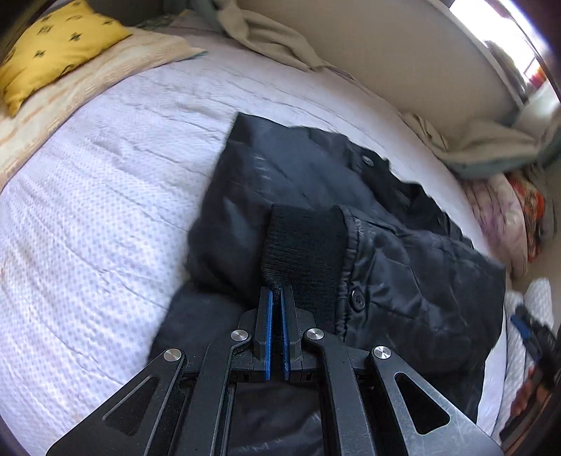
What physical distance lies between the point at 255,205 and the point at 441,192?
547 millimetres

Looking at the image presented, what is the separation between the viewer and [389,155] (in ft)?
1.286

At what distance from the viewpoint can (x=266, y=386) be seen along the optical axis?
121mm

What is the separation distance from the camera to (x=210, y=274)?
139 millimetres

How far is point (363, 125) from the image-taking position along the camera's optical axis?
408 mm

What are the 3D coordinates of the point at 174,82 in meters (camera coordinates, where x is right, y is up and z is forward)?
(-0.175, 0.278, 0.278)

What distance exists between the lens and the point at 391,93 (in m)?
0.594

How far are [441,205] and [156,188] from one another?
557mm

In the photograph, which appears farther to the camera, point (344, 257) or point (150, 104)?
point (150, 104)

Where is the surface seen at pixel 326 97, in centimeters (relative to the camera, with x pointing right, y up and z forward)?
(12.3, 32.7, 41.0)

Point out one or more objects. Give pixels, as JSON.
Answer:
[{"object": "coat", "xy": [403, 274]}]

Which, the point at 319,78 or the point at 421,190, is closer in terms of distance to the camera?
the point at 421,190

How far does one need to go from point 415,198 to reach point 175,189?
1.231 ft

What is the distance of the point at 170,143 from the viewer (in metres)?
0.223

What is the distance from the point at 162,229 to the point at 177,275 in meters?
0.045

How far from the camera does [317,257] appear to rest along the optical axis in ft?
0.403

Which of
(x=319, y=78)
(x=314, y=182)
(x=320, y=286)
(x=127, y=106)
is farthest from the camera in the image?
(x=319, y=78)

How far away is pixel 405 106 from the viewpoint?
2.009ft
